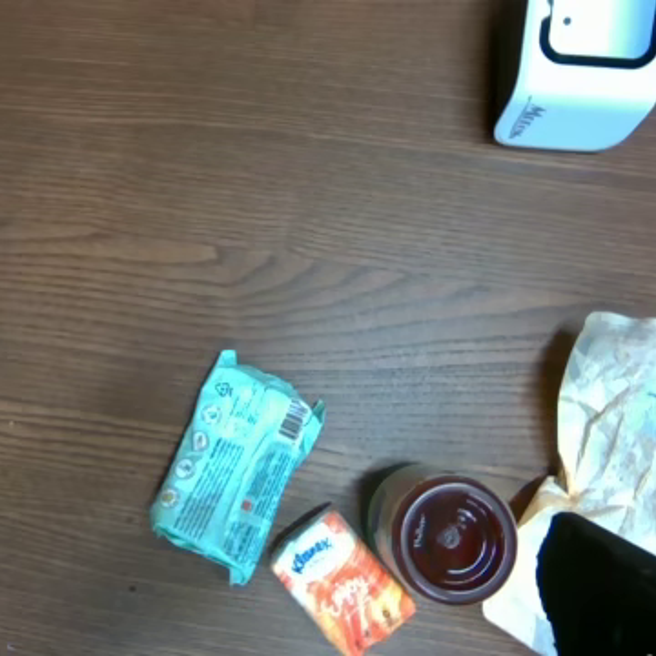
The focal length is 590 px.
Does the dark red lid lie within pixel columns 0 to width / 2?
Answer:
no
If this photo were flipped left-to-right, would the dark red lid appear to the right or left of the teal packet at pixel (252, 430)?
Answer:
left
